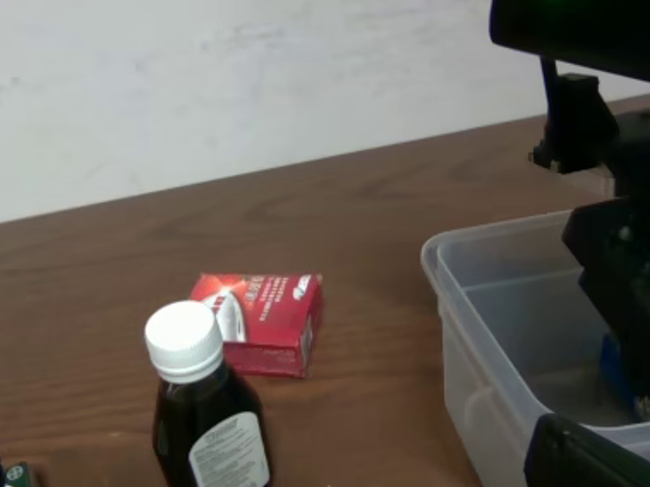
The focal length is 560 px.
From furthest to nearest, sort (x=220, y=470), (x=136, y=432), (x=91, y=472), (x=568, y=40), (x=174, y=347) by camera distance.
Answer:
(x=136, y=432), (x=91, y=472), (x=220, y=470), (x=174, y=347), (x=568, y=40)

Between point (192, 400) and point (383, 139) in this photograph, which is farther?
point (383, 139)

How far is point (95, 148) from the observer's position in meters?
0.550

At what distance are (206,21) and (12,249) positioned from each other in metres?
0.292

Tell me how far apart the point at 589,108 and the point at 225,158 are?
41.0 cm

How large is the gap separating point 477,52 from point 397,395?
1.355ft

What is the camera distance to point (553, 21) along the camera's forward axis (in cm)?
16.3

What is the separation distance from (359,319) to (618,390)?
0.150 meters

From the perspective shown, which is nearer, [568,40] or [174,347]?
[568,40]

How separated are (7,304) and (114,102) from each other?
0.731 ft

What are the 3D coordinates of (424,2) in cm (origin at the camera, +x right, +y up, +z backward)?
(9.5, 23.5, -56.3)

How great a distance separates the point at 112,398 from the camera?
335 mm

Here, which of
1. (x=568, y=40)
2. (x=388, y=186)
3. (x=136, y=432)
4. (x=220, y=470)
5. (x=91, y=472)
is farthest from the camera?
(x=388, y=186)

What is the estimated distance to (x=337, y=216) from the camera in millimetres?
507

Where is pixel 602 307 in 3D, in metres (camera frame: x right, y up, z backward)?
(0.096, -0.023, -0.208)

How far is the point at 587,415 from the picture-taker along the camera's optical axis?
0.299 m

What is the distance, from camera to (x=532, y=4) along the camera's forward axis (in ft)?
0.535

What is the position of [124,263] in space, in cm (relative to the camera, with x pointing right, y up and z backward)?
(-17.7, -1.7, -47.3)

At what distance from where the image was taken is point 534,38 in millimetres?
168

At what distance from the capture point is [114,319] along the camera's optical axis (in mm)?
403

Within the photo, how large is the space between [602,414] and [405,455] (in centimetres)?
10.2

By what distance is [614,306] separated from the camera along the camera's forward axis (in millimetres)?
203

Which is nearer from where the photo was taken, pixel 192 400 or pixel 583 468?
pixel 583 468
